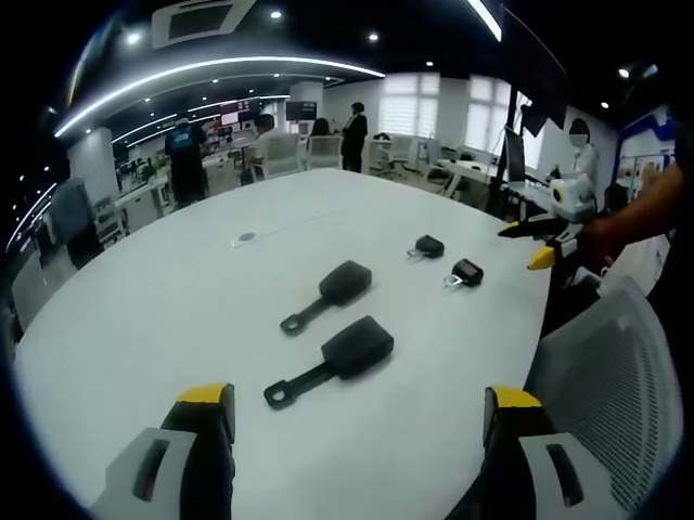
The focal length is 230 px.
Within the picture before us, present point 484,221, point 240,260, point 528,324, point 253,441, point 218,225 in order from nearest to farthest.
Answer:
1. point 253,441
2. point 528,324
3. point 240,260
4. point 218,225
5. point 484,221

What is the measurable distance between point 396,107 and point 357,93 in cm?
132.0

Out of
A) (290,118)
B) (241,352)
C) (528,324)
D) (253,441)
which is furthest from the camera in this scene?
(290,118)

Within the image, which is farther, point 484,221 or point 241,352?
point 484,221

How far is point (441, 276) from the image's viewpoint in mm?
399

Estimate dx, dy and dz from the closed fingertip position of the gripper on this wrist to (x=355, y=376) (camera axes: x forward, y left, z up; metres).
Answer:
(0.129, 0.006, -0.051)

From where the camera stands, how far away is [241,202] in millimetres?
711

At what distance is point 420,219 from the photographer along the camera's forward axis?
611 mm

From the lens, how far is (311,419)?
20.0 centimetres

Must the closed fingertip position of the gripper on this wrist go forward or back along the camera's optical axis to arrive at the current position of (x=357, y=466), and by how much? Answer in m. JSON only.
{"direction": "forward", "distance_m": 0.047}

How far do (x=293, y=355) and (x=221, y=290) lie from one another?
0.620 feet

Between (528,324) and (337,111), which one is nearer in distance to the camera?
(528,324)

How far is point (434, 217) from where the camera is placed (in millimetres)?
632

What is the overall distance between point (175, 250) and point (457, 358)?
24.86 inches

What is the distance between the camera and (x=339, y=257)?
17.13 inches

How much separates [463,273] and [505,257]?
0.194 meters

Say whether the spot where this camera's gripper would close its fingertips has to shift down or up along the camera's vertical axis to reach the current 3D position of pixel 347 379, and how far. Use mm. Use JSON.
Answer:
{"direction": "down", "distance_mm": 53}

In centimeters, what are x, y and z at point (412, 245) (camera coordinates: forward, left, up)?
(48.6, -11.9, 7.4)

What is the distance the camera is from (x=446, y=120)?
12.782 ft

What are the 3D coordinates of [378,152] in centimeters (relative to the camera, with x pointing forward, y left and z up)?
(414.3, -43.0, 257.0)

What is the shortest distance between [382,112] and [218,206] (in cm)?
572.1

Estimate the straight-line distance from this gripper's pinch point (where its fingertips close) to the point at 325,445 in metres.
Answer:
0.124

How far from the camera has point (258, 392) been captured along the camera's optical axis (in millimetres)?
217

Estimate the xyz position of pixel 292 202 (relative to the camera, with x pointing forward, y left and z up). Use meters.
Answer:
(0.690, 0.209, 0.248)

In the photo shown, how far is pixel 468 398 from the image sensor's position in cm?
21.8

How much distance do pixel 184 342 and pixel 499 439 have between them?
358mm

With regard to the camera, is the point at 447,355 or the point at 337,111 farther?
the point at 337,111
